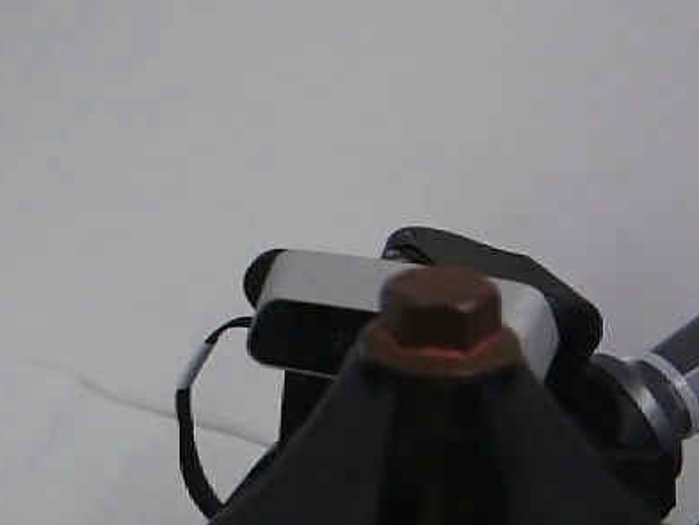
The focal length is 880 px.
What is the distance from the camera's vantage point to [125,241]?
67.0 cm

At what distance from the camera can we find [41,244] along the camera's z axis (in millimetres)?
678

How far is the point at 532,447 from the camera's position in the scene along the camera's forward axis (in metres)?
0.090

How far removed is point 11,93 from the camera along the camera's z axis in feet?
2.065

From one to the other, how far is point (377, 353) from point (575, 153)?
1.708 ft

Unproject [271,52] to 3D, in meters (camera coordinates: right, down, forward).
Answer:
(-0.054, -0.144, 0.596)

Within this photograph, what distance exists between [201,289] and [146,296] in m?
0.043

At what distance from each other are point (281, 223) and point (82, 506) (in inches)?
8.87

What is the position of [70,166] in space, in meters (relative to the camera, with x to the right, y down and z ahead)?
(-0.200, -0.070, 0.649)

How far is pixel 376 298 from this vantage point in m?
0.210

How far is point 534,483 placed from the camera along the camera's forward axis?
8.4cm

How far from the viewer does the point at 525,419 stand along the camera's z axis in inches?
3.75

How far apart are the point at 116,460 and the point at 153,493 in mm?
41

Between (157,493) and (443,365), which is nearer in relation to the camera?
(443,365)

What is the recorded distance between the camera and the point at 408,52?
0.584m

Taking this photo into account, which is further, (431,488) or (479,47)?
(479,47)

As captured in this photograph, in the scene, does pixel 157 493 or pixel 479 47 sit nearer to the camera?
pixel 479 47

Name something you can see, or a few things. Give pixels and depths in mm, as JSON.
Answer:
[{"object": "rusty bolt", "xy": [443, 324], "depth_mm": 103}]
